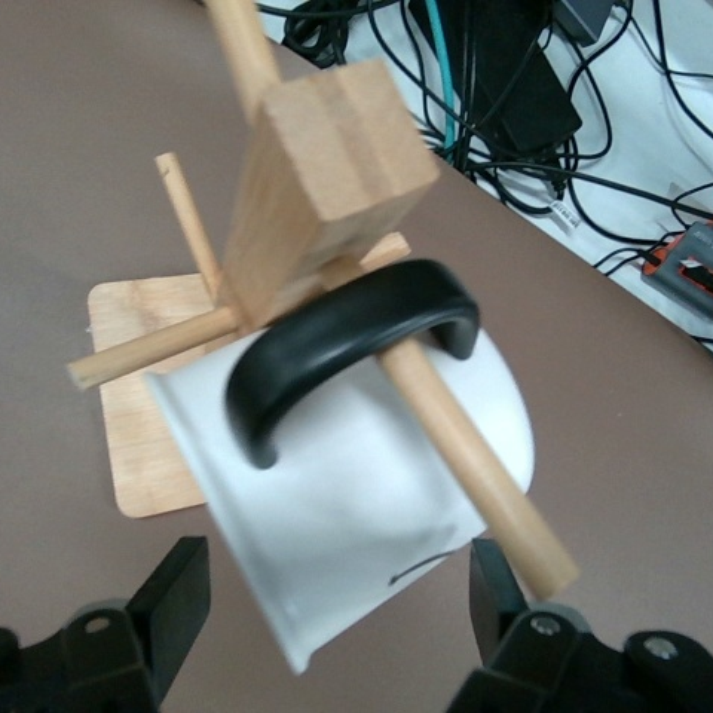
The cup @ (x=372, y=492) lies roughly 4.2 cm from the fingertips.
